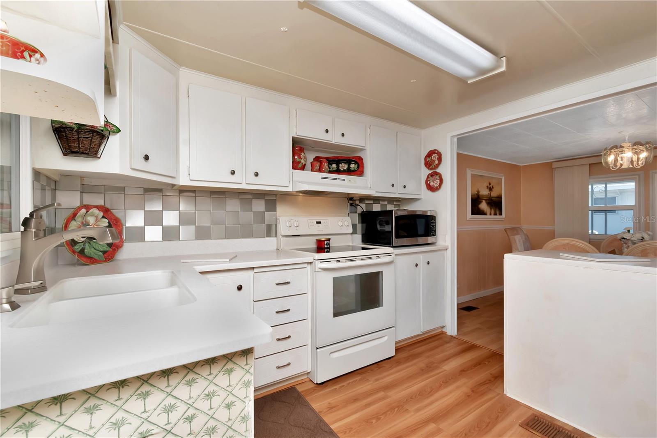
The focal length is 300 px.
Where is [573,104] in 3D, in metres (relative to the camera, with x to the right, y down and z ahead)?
(1.90, -0.89, 2.34)

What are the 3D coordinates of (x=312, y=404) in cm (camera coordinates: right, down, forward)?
(-10, 122, 197)

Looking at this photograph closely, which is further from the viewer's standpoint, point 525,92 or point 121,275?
point 525,92

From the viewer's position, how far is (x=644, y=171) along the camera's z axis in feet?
14.5

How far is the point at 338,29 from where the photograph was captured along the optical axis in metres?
1.64

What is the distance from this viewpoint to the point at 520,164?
18.3 feet

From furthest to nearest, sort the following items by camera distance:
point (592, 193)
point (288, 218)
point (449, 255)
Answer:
point (592, 193)
point (449, 255)
point (288, 218)

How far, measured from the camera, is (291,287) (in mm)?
2170

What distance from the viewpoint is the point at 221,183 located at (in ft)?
7.18

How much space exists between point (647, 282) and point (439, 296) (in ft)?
5.89

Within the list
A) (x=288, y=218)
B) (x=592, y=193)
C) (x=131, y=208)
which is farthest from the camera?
(x=592, y=193)

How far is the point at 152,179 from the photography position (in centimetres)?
185

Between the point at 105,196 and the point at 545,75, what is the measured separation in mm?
3219

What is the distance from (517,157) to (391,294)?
12.5 ft

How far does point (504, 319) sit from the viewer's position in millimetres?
2023

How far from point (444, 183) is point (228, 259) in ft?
7.75

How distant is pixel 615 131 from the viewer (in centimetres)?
363

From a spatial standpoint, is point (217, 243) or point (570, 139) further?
point (570, 139)

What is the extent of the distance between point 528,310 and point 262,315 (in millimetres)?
1750

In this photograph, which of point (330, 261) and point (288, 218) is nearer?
point (330, 261)

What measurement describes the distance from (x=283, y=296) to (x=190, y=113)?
143 centimetres

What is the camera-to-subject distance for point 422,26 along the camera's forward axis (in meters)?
1.53

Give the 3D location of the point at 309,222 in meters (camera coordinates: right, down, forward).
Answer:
(-0.18, 0.04, 2.84)
